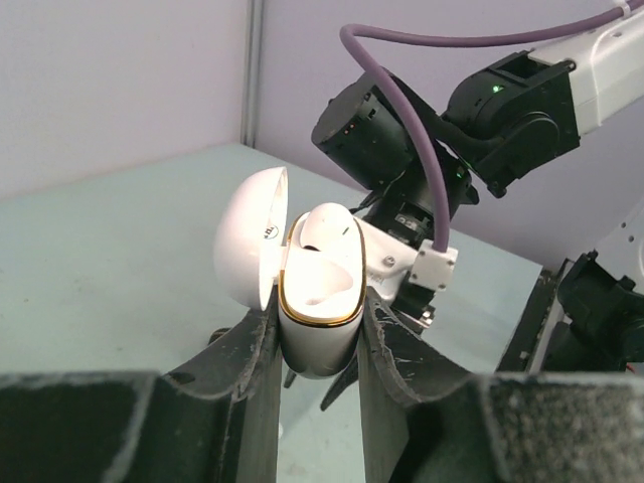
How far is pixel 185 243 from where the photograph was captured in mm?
622

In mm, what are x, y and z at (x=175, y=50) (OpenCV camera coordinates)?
(-267, -349, 794)

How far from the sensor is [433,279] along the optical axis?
21.4 centimetres

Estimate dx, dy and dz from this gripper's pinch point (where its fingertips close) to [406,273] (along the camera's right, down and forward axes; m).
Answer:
(0.042, -0.002, 0.072)

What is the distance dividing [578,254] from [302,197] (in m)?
0.491

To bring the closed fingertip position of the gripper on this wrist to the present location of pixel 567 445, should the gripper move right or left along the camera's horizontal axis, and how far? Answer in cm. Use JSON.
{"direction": "right", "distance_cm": 1.7}

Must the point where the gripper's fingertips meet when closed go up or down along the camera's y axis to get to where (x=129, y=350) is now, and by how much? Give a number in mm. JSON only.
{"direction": "down", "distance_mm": 92}

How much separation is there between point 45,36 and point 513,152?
0.658 m

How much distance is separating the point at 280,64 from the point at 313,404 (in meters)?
0.739

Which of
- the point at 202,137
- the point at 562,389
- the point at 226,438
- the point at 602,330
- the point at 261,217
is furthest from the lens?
the point at 202,137

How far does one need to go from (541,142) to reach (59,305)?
0.497 meters

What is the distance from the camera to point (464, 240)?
0.757 m

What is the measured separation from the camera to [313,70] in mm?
884

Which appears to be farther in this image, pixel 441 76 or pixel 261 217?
pixel 441 76

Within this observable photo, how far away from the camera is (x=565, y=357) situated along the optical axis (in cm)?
45.5

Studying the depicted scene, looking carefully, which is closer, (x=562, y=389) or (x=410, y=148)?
(x=562, y=389)

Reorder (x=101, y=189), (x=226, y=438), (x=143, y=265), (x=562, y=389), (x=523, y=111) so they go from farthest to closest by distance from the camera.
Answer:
(x=101, y=189), (x=143, y=265), (x=523, y=111), (x=226, y=438), (x=562, y=389)

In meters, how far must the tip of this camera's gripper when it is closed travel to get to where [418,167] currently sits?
0.173

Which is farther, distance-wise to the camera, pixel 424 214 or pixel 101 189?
pixel 101 189

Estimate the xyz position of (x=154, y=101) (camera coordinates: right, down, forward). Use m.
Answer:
(-0.307, -0.258, 0.799)

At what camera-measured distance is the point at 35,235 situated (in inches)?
23.01

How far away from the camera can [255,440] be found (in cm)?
7.6

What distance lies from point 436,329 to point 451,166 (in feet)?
0.955

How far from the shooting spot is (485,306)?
0.595 metres

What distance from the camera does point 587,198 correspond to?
686mm

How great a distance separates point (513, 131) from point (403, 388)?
0.822 feet

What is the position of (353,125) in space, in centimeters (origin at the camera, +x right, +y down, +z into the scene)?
(2.0, -7.3, 27.0)
